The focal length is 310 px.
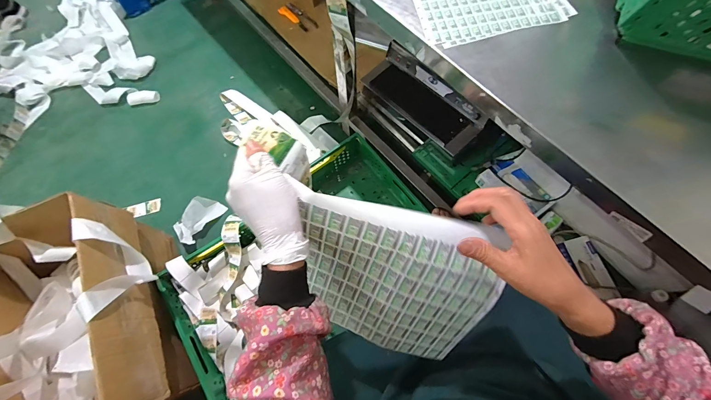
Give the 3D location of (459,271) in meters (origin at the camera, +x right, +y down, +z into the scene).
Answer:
(0.113, 0.078, 0.341)

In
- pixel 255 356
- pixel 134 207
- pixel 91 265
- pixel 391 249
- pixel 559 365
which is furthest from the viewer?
pixel 134 207

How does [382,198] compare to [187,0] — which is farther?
[187,0]

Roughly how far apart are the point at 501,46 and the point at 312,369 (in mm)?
646

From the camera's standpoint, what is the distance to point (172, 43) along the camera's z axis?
1.65 meters

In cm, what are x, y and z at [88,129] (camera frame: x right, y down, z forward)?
(-119.1, -31.2, 139.4)

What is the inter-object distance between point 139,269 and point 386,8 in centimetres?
94.1

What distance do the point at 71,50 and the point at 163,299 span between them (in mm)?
1465

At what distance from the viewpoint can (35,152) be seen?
4.455ft

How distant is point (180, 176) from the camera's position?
1390 millimetres

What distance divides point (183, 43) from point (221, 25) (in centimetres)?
22.3

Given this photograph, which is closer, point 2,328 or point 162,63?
point 2,328

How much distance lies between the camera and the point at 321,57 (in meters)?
1.47

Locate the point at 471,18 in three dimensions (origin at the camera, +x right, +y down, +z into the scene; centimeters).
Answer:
(23.2, -36.4, 62.6)

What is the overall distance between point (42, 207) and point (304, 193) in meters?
0.93

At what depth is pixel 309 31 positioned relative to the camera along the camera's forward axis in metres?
1.44

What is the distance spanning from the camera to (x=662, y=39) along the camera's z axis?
1.848ft

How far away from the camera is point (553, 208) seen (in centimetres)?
103.4

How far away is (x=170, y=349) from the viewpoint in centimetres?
96.7

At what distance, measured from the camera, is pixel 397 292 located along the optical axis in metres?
0.37

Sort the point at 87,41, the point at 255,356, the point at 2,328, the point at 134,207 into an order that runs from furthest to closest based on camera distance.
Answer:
the point at 87,41 > the point at 134,207 > the point at 2,328 > the point at 255,356

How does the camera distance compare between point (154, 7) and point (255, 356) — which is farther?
point (154, 7)

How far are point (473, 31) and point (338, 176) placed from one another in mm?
826
